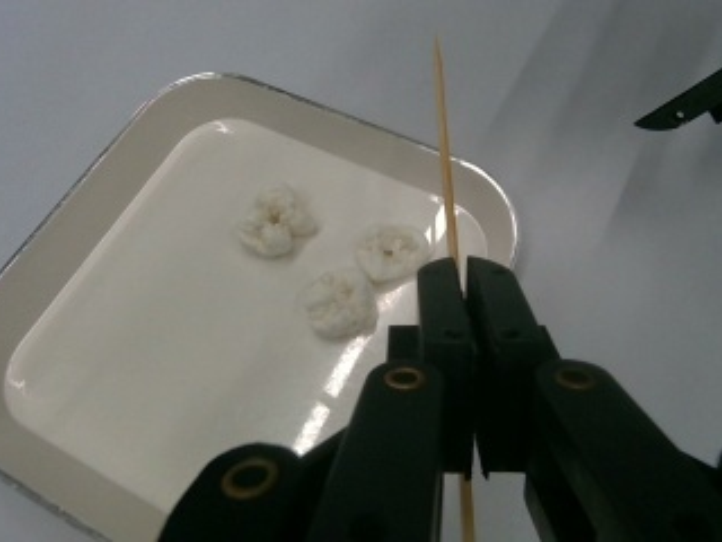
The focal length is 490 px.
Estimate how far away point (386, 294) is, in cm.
17.1
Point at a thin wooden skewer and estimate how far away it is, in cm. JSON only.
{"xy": [438, 64], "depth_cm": 20.9}
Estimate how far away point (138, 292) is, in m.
0.174
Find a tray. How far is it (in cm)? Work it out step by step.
Position in the image: (136, 357)
Edge pixels: (43, 502), (363, 122)
Span in the image = sqrt((363 - 43)**2 + (502 - 122)**2) = 497 px
Actual span ~ 15.2 cm
Depth = focal length * actual span / span in the image = 490 * 15.2 / 497 = 15.0 cm
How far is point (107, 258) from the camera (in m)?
0.179
